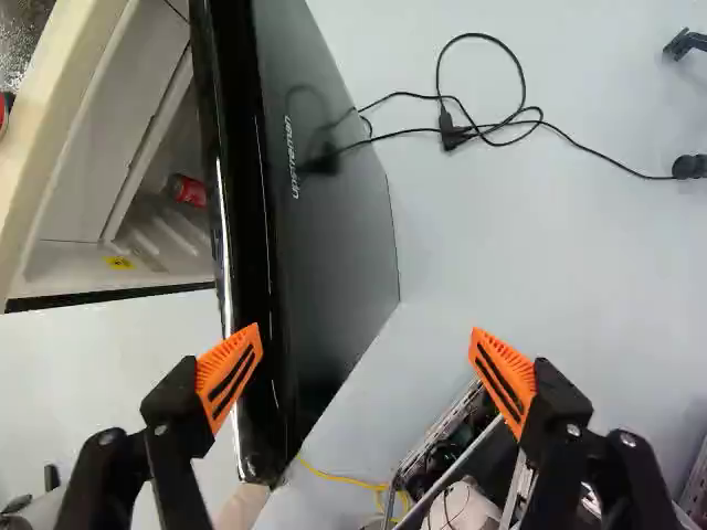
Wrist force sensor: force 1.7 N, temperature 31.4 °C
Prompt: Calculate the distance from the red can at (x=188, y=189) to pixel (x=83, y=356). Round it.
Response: 1.46 m

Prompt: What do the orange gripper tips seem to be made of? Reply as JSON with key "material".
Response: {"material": "plastic"}

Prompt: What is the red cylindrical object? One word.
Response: Can

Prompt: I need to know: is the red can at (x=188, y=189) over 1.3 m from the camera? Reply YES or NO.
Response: NO

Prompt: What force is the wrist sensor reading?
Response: It reads 1.7 N

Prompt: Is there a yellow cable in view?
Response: Yes, a yellow cable is visible near the bottom.

